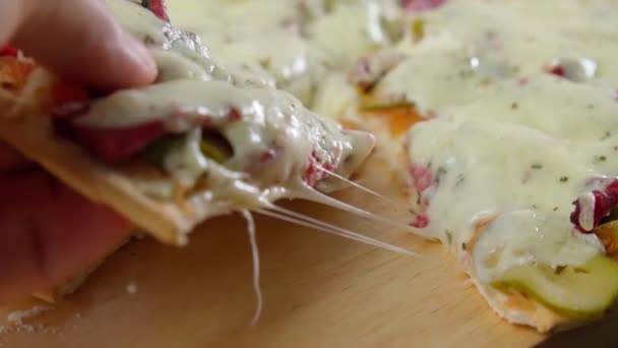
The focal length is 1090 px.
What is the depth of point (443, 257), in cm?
27.0
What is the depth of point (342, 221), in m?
0.282
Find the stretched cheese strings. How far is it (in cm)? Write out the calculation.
Location: (326, 228)
Edges: (257, 210), (416, 254)
Apparent size = sqrt((416 - 257)^2 + (254 - 210)^2) = 165 px
True size: about 4.2 cm
Depth = focal length * true size / apparent size = 1090 * 4.2 / 165 = 27.7 cm
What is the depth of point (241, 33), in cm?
35.5
